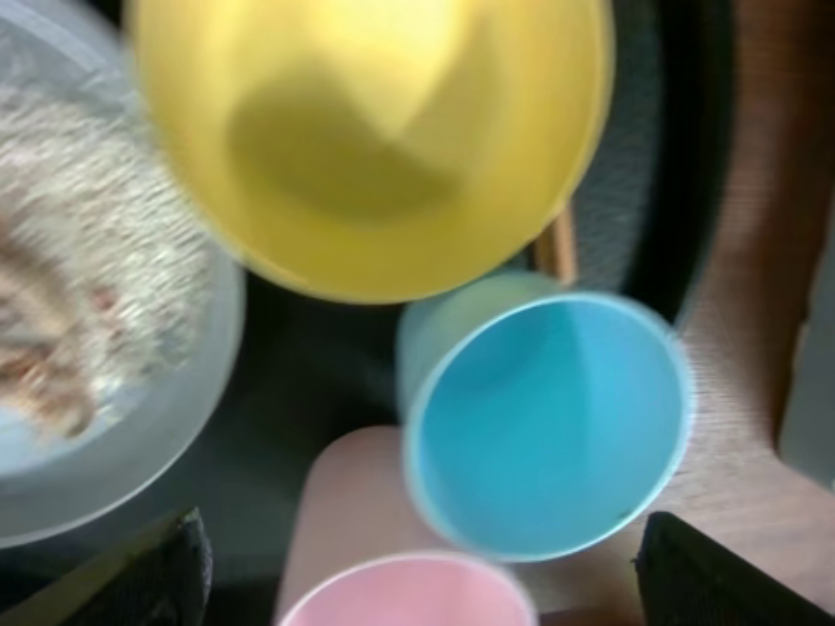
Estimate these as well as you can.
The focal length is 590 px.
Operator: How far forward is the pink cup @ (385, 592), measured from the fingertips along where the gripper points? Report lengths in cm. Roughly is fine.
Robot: 9 centimeters along the approach axis.
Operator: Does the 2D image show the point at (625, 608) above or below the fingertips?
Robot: In the 2D image, the point at (625, 608) is below the fingertips.
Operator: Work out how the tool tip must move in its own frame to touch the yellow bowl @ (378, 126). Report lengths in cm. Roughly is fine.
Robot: 1 centimeter to the left, 5 centimeters up and 14 centimeters forward in the gripper frame.
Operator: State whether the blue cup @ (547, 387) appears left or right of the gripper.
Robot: Right for the blue cup @ (547, 387).
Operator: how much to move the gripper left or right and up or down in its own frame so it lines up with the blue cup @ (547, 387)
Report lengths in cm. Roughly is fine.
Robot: To line the gripper up with the blue cup @ (547, 387) in its own frame, it should move 5 centimeters right and 4 centimeters down.
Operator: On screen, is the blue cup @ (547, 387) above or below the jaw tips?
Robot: In the picture, the blue cup @ (547, 387) is above the jaw tips.
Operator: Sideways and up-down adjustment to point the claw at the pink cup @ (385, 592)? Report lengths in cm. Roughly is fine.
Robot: Adjust 1 centimeter to the left and 11 centimeters down.
